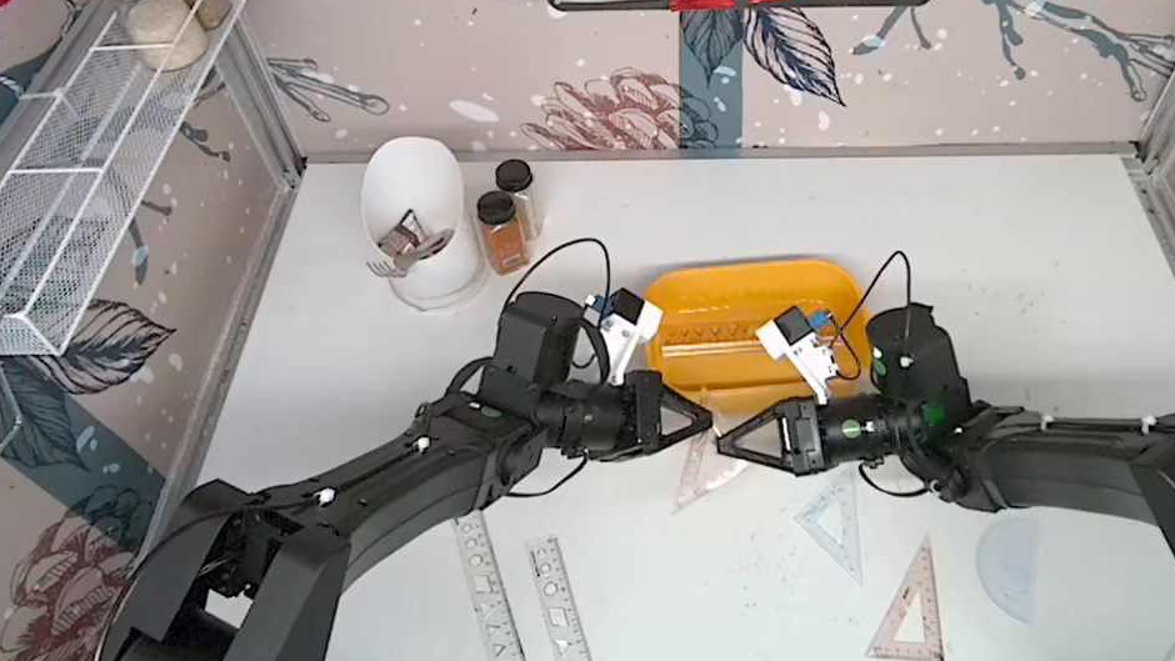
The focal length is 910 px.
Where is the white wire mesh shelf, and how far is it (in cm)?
(14, 276), 71.6 cm
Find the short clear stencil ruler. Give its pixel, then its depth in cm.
(573, 657), 82.4 cm
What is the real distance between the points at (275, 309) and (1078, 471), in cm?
88.8
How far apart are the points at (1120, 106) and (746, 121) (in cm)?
50.9
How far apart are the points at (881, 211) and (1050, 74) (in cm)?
30.0
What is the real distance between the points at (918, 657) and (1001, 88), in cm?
73.5
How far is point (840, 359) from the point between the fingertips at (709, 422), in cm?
13.4
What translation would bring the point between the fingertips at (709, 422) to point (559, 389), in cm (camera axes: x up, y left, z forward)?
4.6, 12.8, -8.3
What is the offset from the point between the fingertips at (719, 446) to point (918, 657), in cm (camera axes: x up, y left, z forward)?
-18.9, -18.0, -1.2
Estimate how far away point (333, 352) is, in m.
1.04
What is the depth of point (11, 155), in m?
0.73
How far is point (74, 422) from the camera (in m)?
0.86
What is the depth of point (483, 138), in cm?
126.4
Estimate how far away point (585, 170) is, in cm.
122.6
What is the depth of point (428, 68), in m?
1.18
